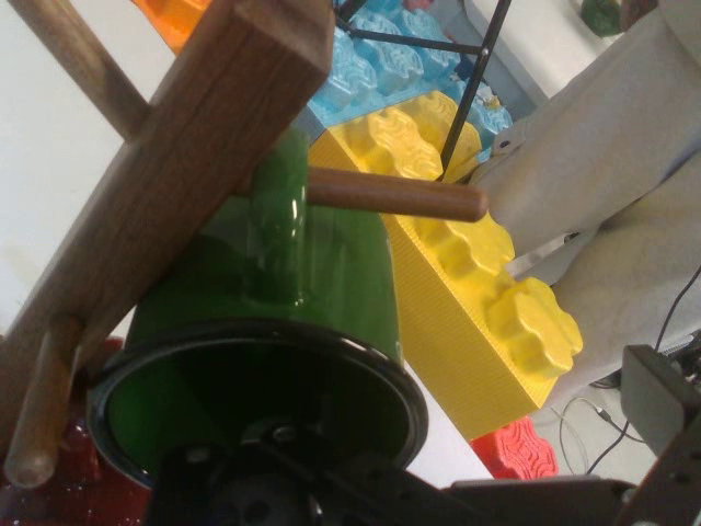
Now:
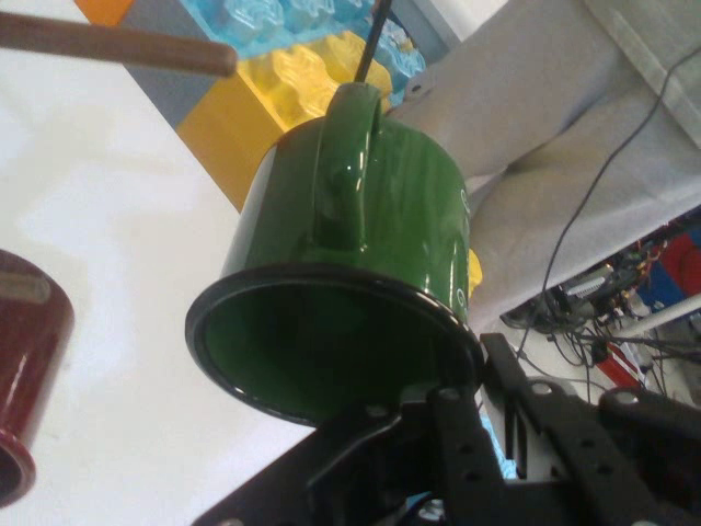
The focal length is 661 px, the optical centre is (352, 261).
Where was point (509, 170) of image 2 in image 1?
[603, 227]
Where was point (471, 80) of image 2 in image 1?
[564, 137]
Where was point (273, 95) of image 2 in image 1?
[368, 159]
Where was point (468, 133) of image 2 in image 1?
[561, 189]
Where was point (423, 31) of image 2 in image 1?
[505, 86]
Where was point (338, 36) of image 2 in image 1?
[428, 96]
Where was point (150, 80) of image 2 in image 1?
hidden
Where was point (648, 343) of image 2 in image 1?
out of view
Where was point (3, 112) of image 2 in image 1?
hidden
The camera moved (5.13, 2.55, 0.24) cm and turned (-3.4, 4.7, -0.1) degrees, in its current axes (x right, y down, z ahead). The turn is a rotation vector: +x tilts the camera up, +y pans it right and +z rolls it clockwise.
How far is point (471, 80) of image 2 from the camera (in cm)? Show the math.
Same point in image 1: (564, 137)
Lens distortion: small
With the camera's turn undone = (564, 137) rotated by (3.4, -4.7, 0.1) degrees = (508, 99)
Disparity in x = 508 - 471 = 37 px
Pixels from centre = 508 - 352 = 156 px
Depth = (focal length * move right - pixels from centre * move ahead) / disparity = (661 * 5.13 - 156 * 0.24) / 37 = (3390.93 - 37.44) / 37 = 3353.49 / 37 = 90.6 cm
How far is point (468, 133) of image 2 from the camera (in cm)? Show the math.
Same point in image 1: (561, 189)
Lens distortion: small
With the camera's turn undone = (561, 189) rotated by (3.4, -4.7, 0.1) degrees = (504, 151)
Disparity in x = 504 - 468 = 36 px
Pixels from centre = 504 - 352 = 152 px
Depth = (focal length * move right - pixels from centre * move ahead) / disparity = (661 * 5.13 - 152 * 0.24) / 36 = (3390.93 - 36.48) / 36 = 3354.45 / 36 = 93.2 cm
